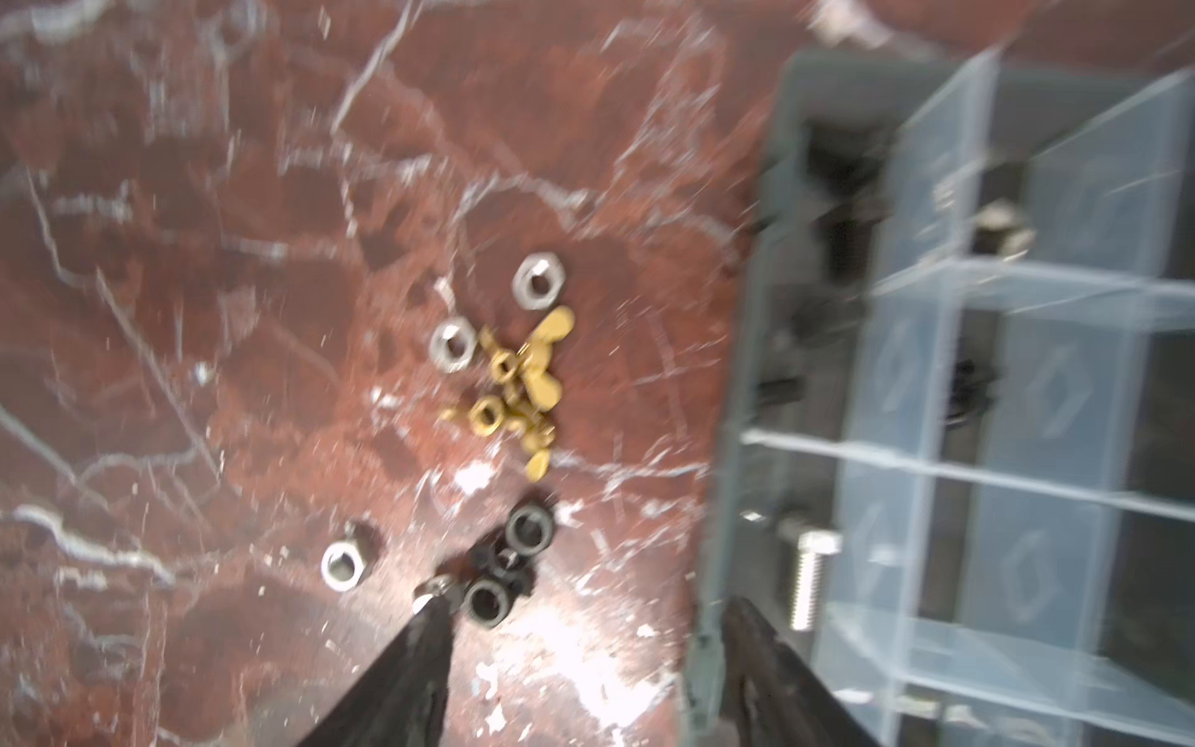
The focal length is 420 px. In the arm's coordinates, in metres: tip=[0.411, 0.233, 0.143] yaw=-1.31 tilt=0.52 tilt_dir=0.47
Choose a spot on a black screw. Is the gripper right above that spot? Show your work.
Black screw: at (841, 214)
Where the gripper would land: (607, 488)
Gap right in the image: about 0.113 m
Gap up in the image: about 0.126 m
Image right, in the arm's axes = (cos(yaw), sin(yaw)) = (cos(-1.31), sin(-1.31)) = (0.258, -0.966)
Image up, in the arm's axes = (-sin(yaw), cos(yaw)) = (0.966, 0.258)
Move = gap right * image right + gap up * image up = 0.113 * (0.258, -0.966) + 0.126 * (0.966, 0.258) = (0.151, -0.077) m
New position = tip + move = (0.411, 0.233) + (0.151, -0.077) = (0.562, 0.156) m
Length of the move = sqrt(0.151^2 + (-0.077)^2) = 0.169 m
Lined up (within 0.02 m)? 0.169 >= 0.02, so no
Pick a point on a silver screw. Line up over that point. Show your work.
Silver screw: at (808, 576)
Where the gripper would land: (607, 488)
Gap right in the image: about 0.095 m
Gap up in the image: about -0.034 m
Image right, in the arm's axes = (cos(yaw), sin(yaw)) = (cos(-1.31), sin(-1.31)) = (0.258, -0.966)
Image up, in the arm's axes = (-sin(yaw), cos(yaw)) = (0.966, 0.258)
Move = gap right * image right + gap up * image up = 0.095 * (0.258, -0.966) + (-0.034) * (0.966, 0.258) = (-0.008, -0.101) m
New position = tip + move = (0.411, 0.233) + (-0.008, -0.101) = (0.403, 0.132) m
Length of the move = sqrt((-0.008)^2 + (-0.101)^2) = 0.101 m
Lined up already (within 0.02 m)? 0.101 >= 0.02, so no
